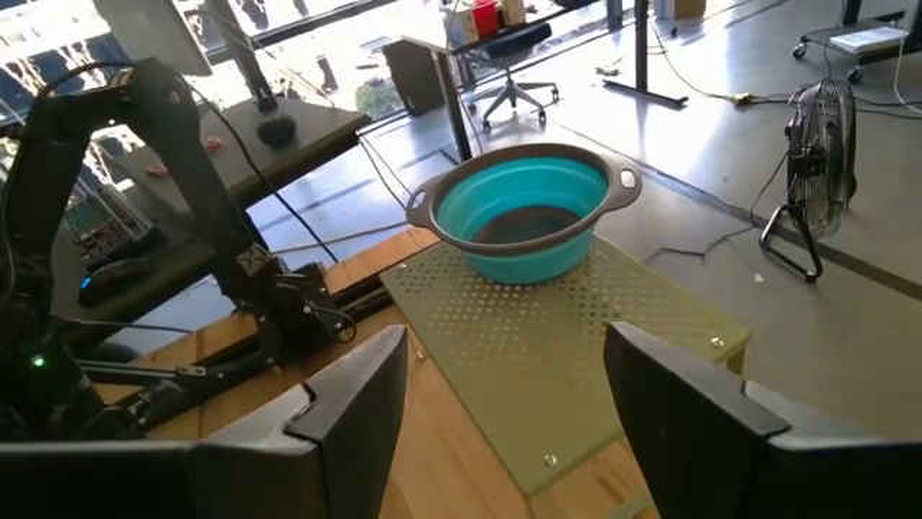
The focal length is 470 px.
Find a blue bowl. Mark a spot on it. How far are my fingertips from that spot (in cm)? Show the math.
Where the fingertips would meet: pixel (515, 338), depth ≈ 10.9 cm
Blue bowl: pixel (526, 216), depth ≈ 56.9 cm
Forward = object depth - fingertip depth = 56.9 - 10.9 = 46.0 cm
Right of the fingertips ≈ 5.8 cm
Down from the fingertips ≈ -7.0 cm
Distance = sqrt(forward^2 + right^2 + down^2) = sqrt(46.0^2 + 5.8^2 + (-7.0)^2) = 46.9 cm
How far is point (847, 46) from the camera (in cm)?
266.2
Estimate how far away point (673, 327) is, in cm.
40.6
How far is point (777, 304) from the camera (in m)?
1.65
